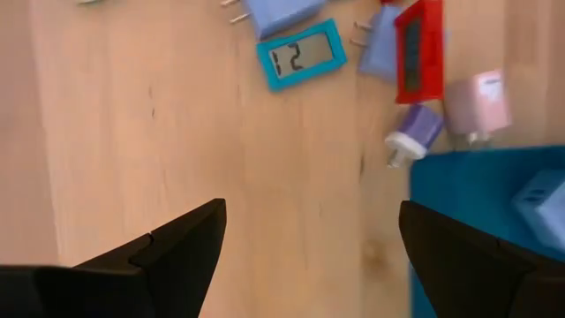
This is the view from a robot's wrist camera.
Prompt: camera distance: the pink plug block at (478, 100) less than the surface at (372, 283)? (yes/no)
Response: Yes.

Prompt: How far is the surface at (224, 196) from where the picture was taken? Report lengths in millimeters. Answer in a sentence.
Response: Looking through the camera, the surface at (224, 196) is about 224 mm away.

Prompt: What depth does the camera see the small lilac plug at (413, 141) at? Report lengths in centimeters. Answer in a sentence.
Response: The distance from the camera to the small lilac plug at (413, 141) is 21.6 cm.

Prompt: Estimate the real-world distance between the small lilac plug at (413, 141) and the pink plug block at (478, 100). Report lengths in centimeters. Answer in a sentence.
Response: A straight line from the small lilac plug at (413, 141) to the pink plug block at (478, 100) would be 5.6 cm long.

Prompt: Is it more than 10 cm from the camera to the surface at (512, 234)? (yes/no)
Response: Yes.

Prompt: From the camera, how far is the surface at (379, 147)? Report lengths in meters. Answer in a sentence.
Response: The surface at (379, 147) appears at a camera distance of 0.241 m.

